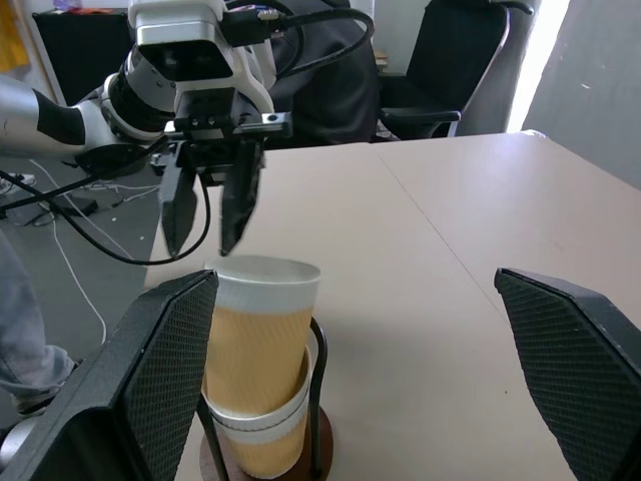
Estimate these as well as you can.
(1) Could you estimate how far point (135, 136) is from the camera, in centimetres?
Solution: 36.6
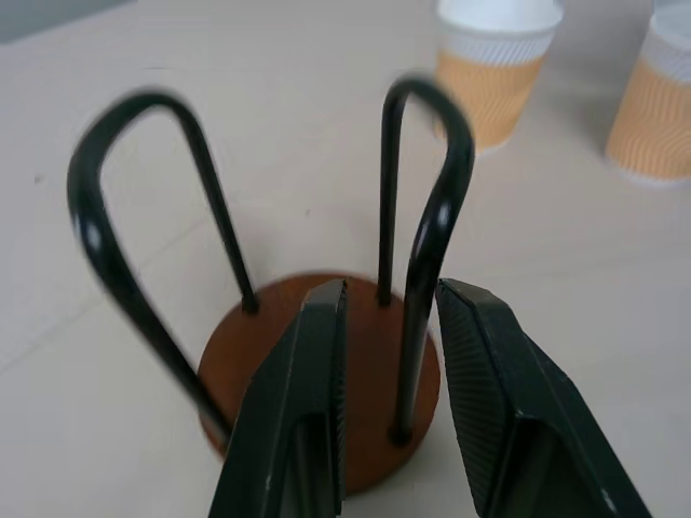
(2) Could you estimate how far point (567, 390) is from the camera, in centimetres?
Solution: 6.6
